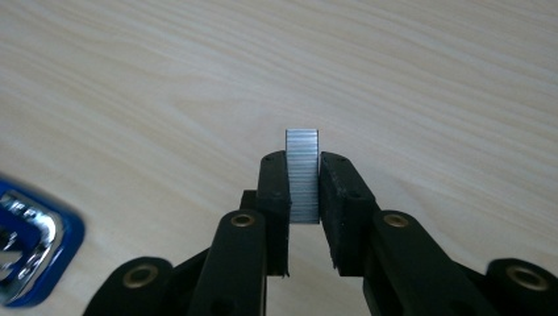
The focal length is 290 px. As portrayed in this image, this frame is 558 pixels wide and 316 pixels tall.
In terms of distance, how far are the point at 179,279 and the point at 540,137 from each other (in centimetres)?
23.1

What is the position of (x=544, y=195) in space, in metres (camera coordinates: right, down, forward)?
(0.162, 0.023, 0.174)

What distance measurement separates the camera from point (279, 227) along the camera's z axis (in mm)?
75

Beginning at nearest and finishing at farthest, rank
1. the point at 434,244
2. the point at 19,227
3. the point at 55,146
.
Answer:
the point at 434,244, the point at 19,227, the point at 55,146

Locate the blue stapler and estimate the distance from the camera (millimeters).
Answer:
(32, 244), 163 millimeters

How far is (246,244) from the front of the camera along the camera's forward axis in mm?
62

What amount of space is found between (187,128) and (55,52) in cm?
13.1

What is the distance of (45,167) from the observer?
0.638ft

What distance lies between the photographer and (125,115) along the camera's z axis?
203 mm

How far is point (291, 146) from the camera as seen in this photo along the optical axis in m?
0.11

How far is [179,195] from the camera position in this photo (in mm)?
184

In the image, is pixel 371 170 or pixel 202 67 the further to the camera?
pixel 202 67

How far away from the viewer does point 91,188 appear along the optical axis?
0.618 feet

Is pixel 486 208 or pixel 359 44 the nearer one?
pixel 486 208

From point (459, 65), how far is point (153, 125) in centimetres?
22.1

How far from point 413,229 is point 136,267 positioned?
0.205ft

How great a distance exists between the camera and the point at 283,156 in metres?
0.10

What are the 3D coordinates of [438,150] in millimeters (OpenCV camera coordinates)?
(104, -5, 185)
